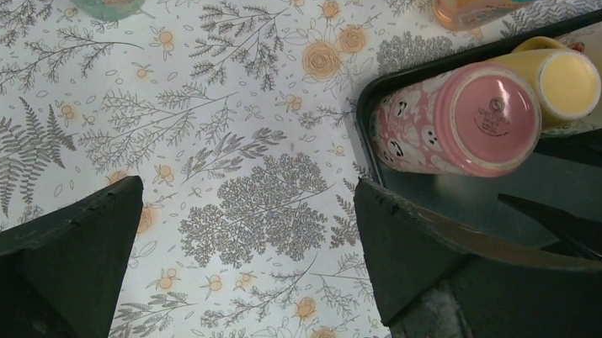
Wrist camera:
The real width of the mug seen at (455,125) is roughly 7.7cm.
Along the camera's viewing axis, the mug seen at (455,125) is 25.8cm out.
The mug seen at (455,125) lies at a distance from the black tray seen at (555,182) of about 23.7cm.
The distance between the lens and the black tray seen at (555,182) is 39.3cm.
